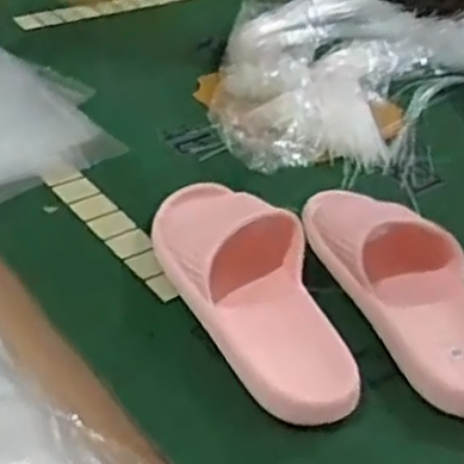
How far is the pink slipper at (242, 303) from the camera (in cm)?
64.4
